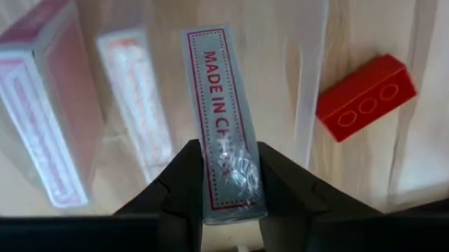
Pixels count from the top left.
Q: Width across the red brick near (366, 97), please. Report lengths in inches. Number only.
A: 1.5
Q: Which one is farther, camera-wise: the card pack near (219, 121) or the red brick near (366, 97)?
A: red brick
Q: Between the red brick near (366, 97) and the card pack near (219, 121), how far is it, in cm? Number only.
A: 15.9
